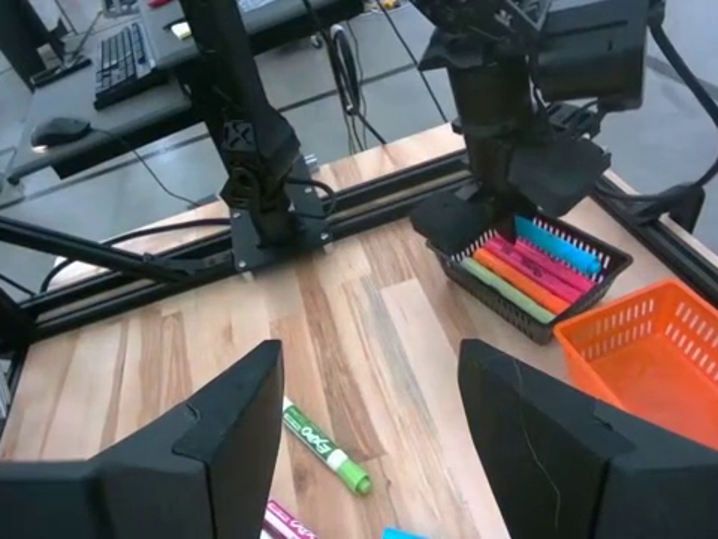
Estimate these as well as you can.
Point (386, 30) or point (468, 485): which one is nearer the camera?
point (468, 485)

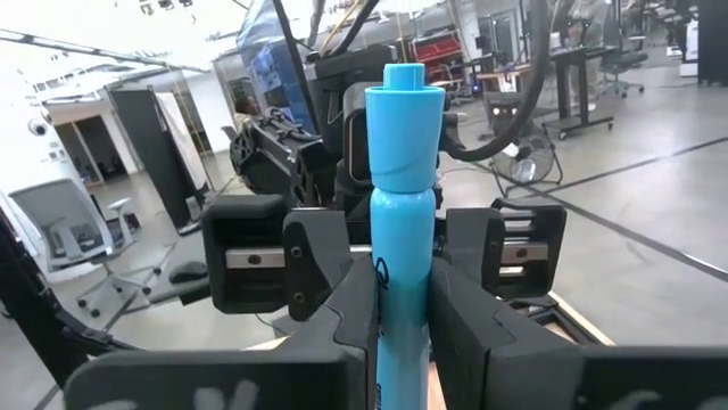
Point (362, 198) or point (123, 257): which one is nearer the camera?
point (362, 198)

